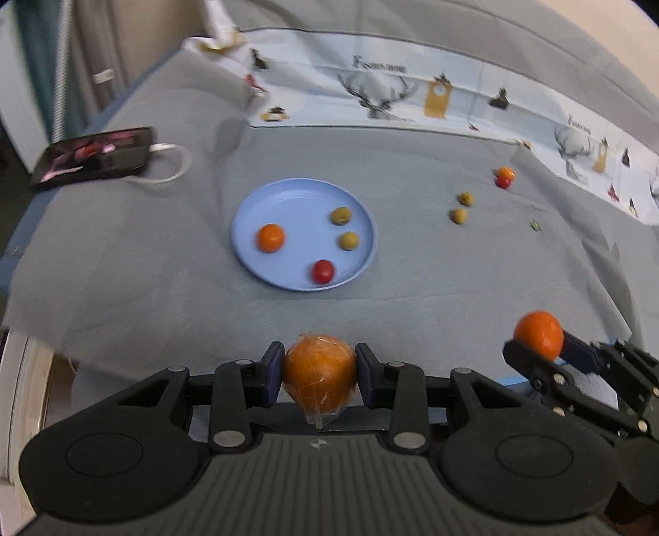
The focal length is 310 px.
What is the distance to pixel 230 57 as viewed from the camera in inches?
18.48

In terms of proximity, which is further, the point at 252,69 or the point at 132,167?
the point at 252,69

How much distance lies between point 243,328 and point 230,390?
0.898 feet

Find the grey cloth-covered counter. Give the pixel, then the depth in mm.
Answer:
(412, 156), 567 mm

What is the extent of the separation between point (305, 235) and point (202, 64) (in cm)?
32.5

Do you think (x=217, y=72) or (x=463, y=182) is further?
(x=463, y=182)

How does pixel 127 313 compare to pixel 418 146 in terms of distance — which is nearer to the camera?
pixel 127 313

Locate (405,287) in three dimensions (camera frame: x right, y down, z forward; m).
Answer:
(0.118, 0.016, 0.419)

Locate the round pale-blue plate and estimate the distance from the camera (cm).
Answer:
[288, 198], 46.3 cm

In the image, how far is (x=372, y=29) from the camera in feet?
1.649

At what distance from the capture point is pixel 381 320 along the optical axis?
1.272 feet

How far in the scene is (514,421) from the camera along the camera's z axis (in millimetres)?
60

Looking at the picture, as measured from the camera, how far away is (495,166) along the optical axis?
588 millimetres

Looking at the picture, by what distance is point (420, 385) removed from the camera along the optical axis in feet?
0.281

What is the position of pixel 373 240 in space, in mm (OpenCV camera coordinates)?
(73, -49, 423)

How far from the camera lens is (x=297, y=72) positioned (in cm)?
57.9

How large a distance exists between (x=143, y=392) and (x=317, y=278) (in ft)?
1.038

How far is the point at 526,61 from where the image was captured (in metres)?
0.482

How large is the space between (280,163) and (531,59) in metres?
0.679

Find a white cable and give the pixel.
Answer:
(169, 180)
